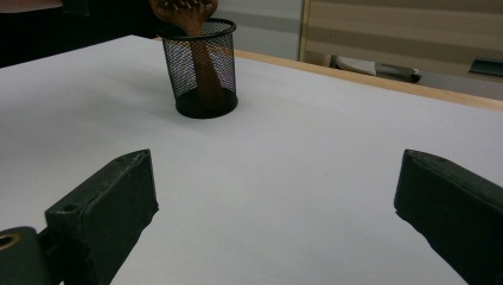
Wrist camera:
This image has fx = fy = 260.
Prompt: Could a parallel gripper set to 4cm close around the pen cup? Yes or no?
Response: no

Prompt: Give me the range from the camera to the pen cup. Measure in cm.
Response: 27.6

